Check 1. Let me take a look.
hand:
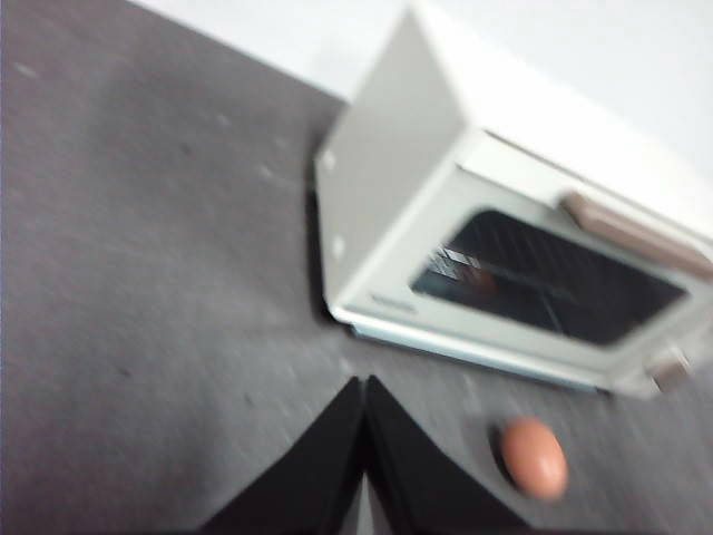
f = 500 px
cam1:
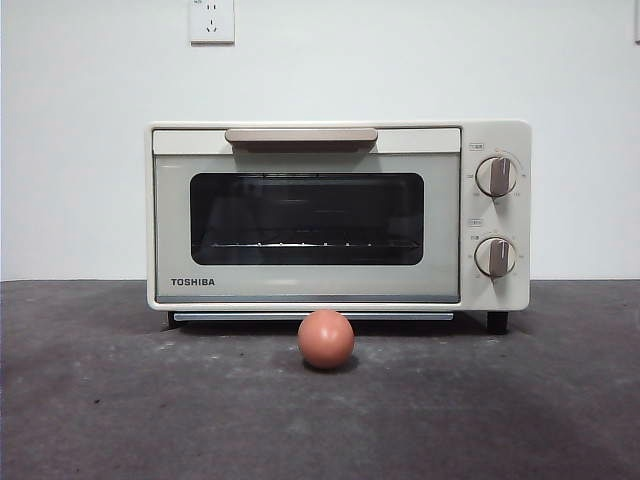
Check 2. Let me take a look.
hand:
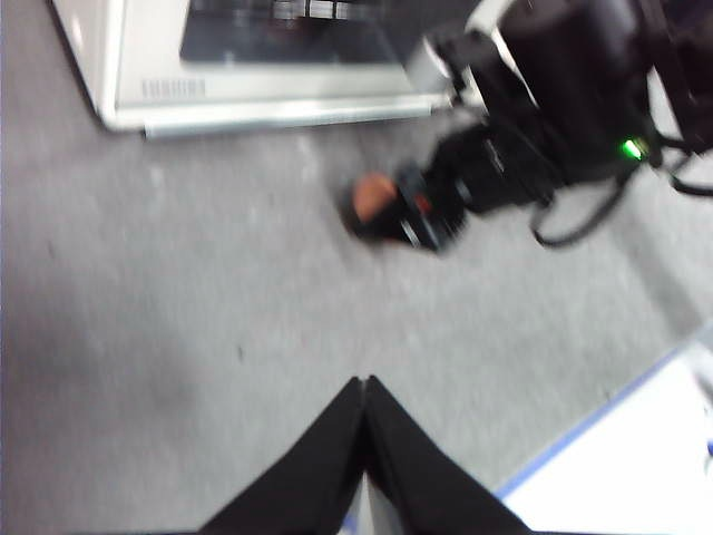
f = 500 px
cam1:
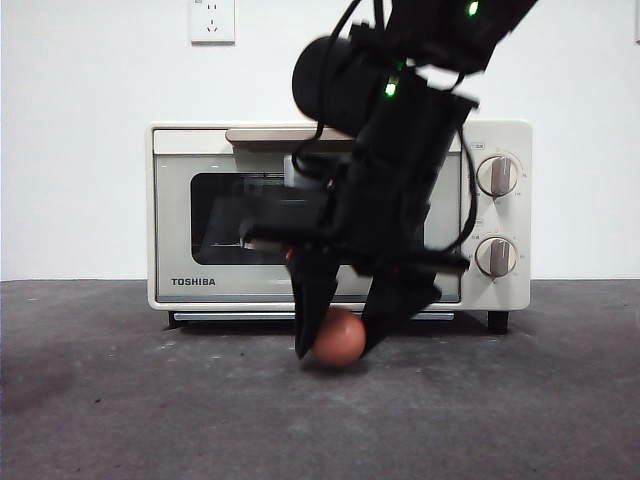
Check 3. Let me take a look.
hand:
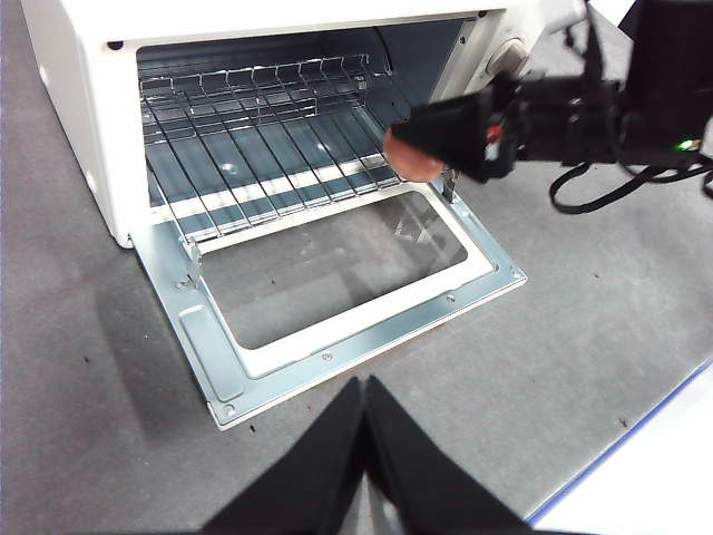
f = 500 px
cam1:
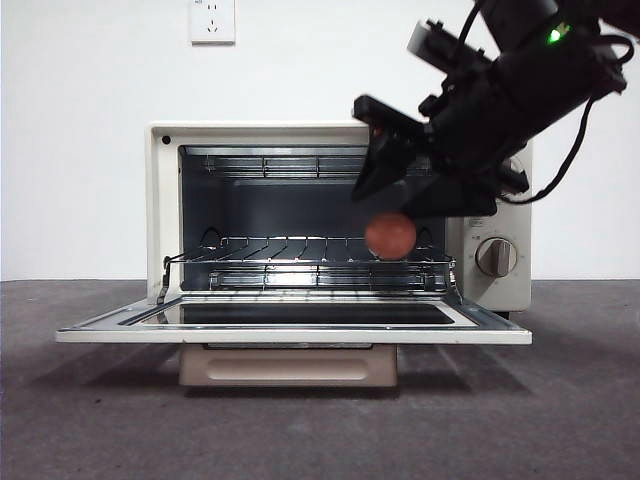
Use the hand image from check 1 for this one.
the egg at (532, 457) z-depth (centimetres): 37.6
